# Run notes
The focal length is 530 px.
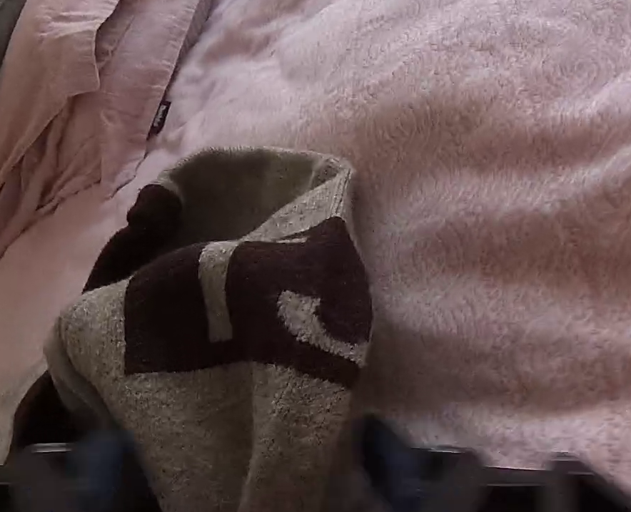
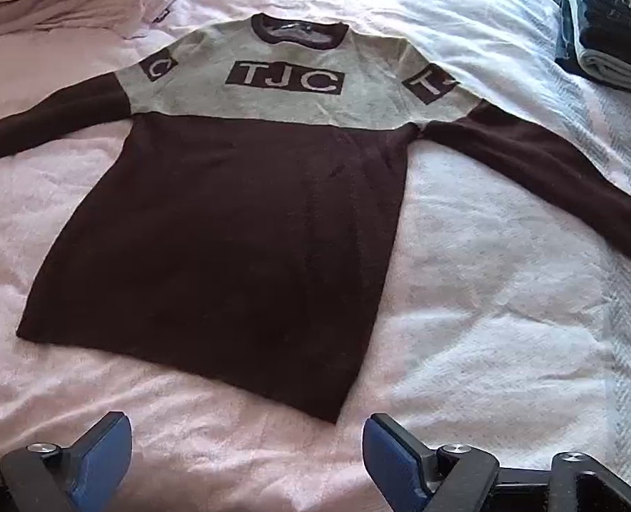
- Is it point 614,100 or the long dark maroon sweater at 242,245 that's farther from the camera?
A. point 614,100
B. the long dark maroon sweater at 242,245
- A
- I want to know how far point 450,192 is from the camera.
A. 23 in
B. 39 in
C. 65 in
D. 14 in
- A
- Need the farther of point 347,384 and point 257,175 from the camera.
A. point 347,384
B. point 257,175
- B
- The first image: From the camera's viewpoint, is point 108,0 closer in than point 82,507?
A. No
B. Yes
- A
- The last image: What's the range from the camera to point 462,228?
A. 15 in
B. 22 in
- B
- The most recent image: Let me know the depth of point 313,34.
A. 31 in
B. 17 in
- A
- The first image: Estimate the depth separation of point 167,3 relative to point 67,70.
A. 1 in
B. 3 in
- B
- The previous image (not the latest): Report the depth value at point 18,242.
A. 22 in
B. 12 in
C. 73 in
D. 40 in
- A
